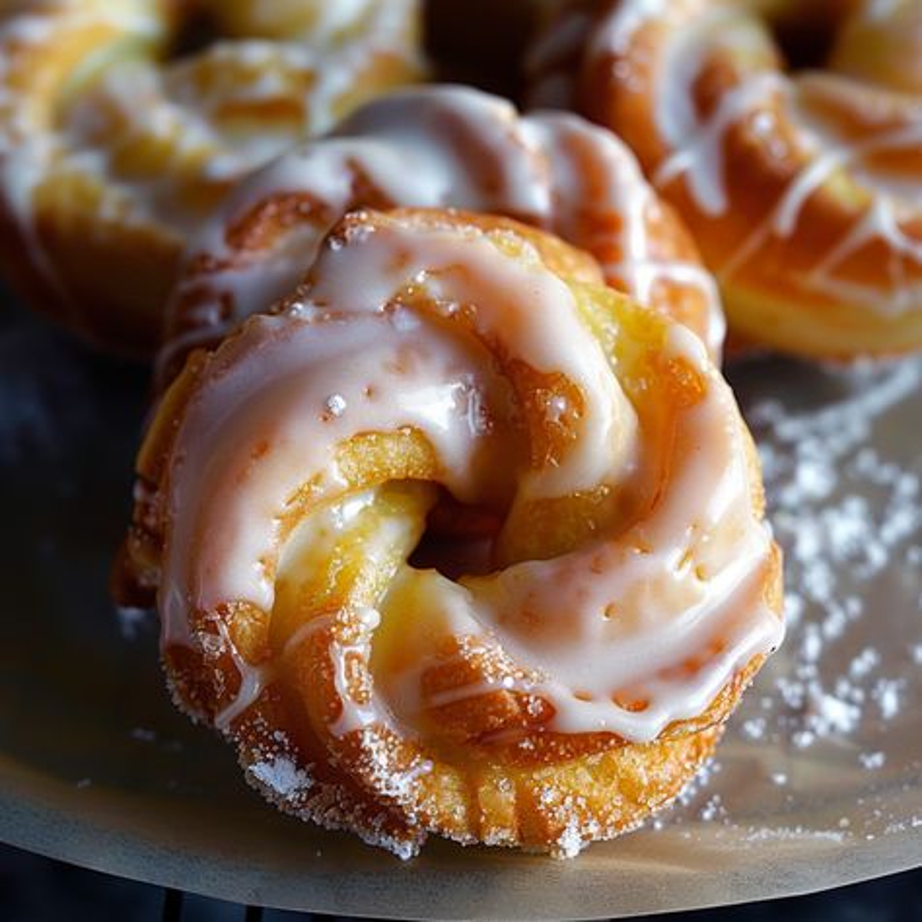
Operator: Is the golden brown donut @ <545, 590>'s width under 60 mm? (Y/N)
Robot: N
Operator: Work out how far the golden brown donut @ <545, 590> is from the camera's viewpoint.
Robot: around 304 mm
